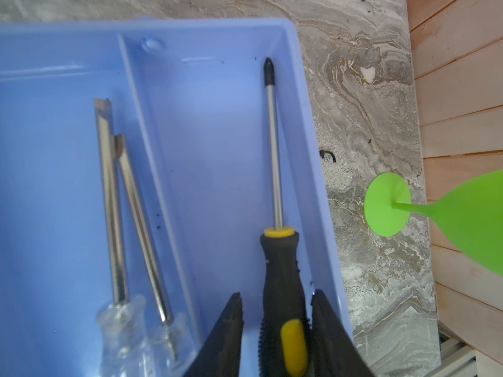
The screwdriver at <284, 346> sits 19 millimeters from the gripper's fingertips.
